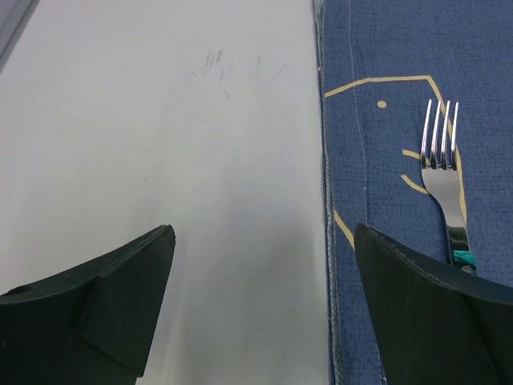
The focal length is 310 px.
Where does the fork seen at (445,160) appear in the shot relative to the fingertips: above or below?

above

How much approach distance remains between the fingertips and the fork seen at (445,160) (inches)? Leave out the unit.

2.7

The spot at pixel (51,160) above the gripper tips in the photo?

yes

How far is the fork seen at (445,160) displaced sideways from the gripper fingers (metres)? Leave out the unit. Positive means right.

0.121

